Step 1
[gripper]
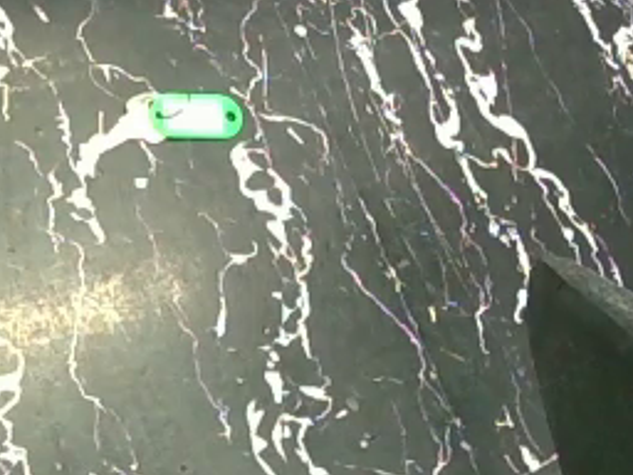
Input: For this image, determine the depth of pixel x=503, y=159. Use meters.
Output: 0.564
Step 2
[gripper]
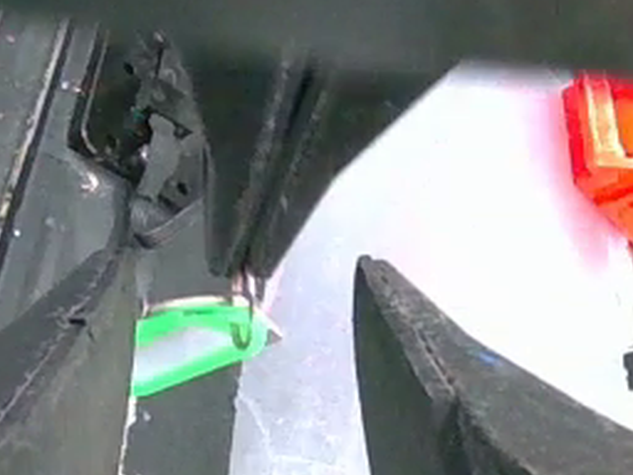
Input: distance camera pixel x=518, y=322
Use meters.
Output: 0.636
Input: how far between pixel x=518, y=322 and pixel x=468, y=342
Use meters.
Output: 0.542
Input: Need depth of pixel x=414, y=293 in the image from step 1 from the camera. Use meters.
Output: 0.503
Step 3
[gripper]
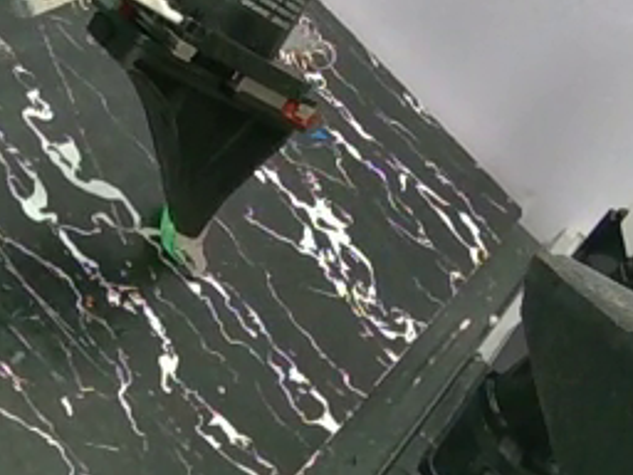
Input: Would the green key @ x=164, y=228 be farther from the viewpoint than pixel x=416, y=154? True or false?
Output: False.
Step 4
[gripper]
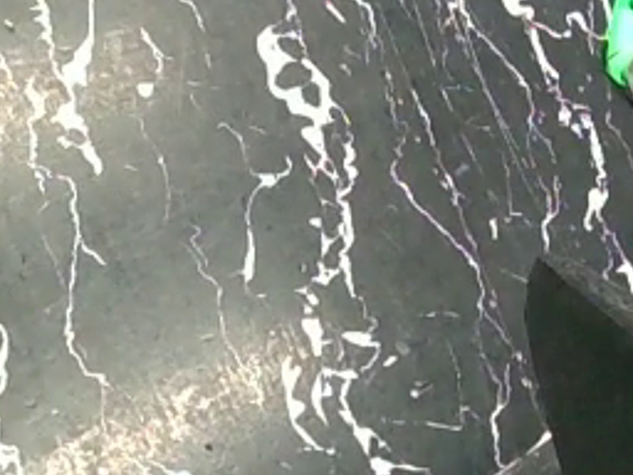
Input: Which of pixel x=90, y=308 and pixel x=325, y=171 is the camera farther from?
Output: pixel x=325, y=171
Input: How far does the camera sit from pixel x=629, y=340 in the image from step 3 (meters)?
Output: 0.114
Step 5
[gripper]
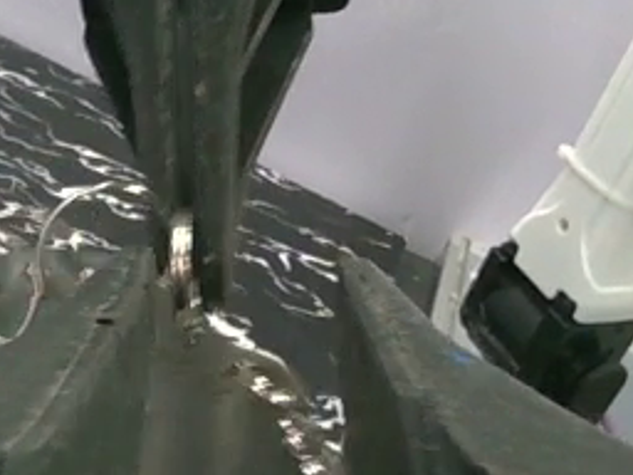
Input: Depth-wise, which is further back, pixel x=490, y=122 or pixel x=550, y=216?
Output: pixel x=490, y=122
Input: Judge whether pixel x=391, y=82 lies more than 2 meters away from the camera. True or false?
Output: False.
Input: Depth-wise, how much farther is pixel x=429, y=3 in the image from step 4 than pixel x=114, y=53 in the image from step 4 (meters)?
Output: 0.074
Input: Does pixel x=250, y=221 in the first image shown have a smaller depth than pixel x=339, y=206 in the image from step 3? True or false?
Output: True.
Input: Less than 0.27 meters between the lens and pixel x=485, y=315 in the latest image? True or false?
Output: False.
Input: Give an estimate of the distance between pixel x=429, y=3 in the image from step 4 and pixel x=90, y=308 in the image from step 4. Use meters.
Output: 0.197
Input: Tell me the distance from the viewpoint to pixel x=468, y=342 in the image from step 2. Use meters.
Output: 0.107
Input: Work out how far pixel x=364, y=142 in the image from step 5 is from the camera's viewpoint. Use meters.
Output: 0.837
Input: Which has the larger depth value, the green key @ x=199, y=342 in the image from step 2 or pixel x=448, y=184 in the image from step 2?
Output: pixel x=448, y=184 in the image from step 2
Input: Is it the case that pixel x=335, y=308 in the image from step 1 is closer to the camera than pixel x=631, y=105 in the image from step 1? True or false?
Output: True.
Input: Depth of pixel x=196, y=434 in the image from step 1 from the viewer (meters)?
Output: 0.424
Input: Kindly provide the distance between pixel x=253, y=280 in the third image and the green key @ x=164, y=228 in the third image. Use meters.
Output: 0.059
